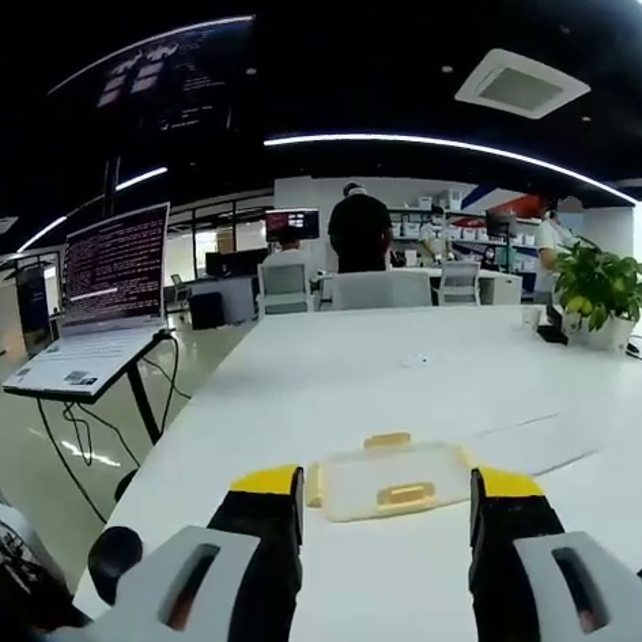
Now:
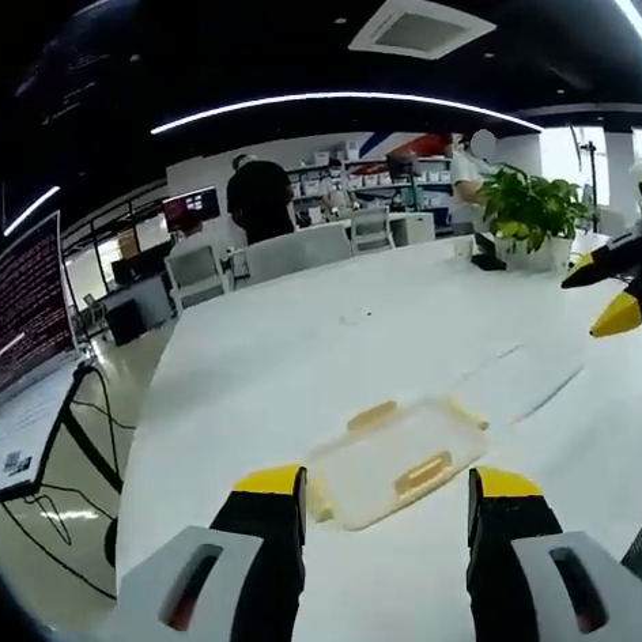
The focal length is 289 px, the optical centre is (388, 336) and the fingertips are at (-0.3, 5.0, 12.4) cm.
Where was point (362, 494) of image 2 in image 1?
[352, 497]
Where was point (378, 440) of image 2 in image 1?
[384, 462]
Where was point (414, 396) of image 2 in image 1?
[430, 438]
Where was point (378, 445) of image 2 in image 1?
[382, 466]
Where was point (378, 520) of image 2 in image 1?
[358, 519]
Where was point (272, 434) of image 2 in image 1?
[300, 435]
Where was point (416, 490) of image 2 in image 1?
[396, 506]
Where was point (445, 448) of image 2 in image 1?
[431, 480]
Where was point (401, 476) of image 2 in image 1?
[385, 489]
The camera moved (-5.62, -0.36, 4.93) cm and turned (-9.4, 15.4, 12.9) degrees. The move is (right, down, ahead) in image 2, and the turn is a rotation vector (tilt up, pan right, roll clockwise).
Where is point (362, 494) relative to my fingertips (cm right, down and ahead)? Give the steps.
Match in image 1: (352, 497)
Lens distortion: too large to triangulate
Depth ≈ 24.2 cm
Right of the camera ≈ -2.4 cm
Down from the camera ≈ 14.9 cm
From the fingertips = (right, down, depth) - fingertips = (-2.4, 14.9, 24.2) - (-0.3, 5.0, 12.4) = (-2.1, 9.9, 11.8) cm
Would closing now pinch that exact spot? no
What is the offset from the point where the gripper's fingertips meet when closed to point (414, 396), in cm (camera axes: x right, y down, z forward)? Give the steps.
Match in image 1: (430, 438)
Lens distortion: too large to triangulate
Depth ≈ 36.4 cm
Right of the camera = (x - centre x) · depth / focal length = (414 - 388) · 36.4 / 289 = 3.3 cm
Down from the camera = (y - centre y) · depth / focal length = (396 - 336) · 36.4 / 289 = 7.6 cm
From the fingertips = (right, down, depth) - fingertips = (3.3, 7.6, 36.4) - (-0.3, 5.0, 12.4) = (3.6, 2.6, 24.0) cm
Would closing now pinch that exact spot? no
